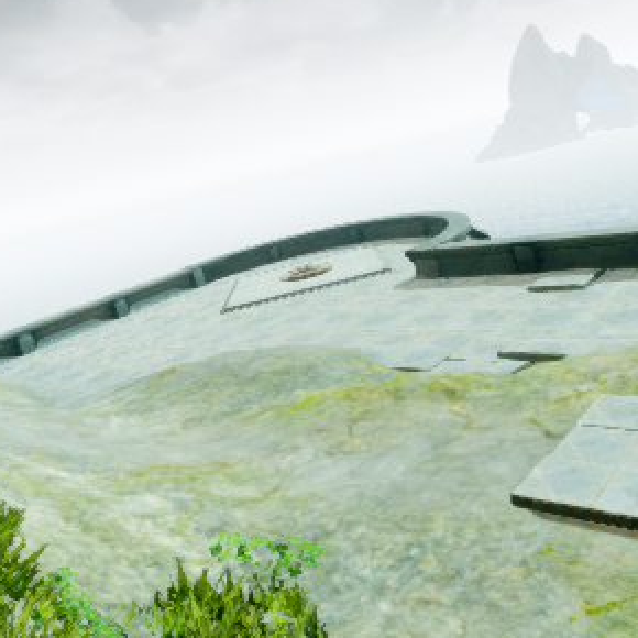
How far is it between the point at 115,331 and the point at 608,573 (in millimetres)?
20785

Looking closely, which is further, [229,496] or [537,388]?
[537,388]

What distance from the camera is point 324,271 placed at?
2503 centimetres

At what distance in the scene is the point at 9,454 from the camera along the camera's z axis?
9.29m

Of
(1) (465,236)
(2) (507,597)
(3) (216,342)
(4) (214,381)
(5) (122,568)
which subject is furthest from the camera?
(1) (465,236)

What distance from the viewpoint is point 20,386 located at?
1911cm

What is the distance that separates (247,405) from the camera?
12327mm

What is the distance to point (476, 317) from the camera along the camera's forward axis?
1580 cm

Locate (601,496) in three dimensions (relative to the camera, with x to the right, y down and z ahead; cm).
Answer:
(262, 156, 692)

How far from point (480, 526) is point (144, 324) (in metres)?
19.0

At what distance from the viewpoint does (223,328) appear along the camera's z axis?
20.9 meters

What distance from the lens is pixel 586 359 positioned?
1050cm

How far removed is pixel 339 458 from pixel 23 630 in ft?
15.3

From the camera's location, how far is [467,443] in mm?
8953

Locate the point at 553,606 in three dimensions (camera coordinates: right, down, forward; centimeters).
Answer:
(180, 212, 591)

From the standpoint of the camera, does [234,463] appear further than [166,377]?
No

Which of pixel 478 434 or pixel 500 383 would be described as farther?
pixel 500 383

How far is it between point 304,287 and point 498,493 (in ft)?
53.2

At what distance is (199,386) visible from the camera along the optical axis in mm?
14422

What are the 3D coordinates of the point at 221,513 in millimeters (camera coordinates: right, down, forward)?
(-1058, 2029, 8267)

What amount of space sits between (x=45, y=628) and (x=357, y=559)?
2823mm

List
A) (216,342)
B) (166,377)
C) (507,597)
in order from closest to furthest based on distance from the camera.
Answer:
(507,597) < (166,377) < (216,342)

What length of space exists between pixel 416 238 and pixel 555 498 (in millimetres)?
21510
